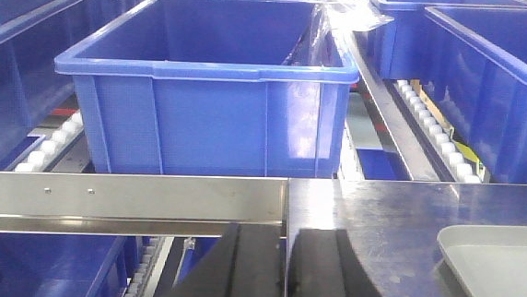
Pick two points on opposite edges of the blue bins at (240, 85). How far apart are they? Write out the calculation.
Real span ~ 31.8 cm
Edge pixels: (75, 81), (348, 89)
Apparent span = sqrt((348 - 75)**2 + (89 - 81)**2) = 273 px
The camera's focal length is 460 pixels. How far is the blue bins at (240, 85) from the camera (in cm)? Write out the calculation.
Distance from the camera = focal length * real span / apparent span = 460 * 31.8 / 273 = 53.6 cm
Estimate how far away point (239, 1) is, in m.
0.931
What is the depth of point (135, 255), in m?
1.226
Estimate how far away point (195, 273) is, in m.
0.094
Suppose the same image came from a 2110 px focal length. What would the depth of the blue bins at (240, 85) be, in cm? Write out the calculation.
Distance from the camera = focal length * real span / apparent span = 2110 * 31.8 / 273 = 245.8 cm
